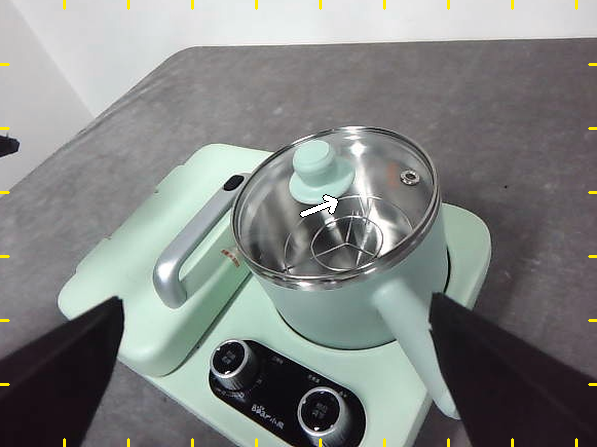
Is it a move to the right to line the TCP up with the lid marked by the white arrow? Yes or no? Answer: Yes
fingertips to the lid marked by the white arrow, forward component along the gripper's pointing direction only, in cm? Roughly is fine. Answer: 22 centimeters
